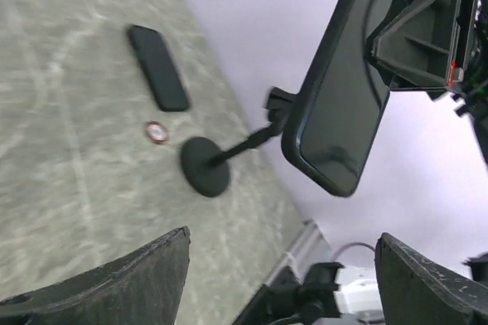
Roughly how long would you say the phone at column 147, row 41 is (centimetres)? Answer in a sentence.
The actual length of the phone at column 147, row 41 is close to 15.7 cm.

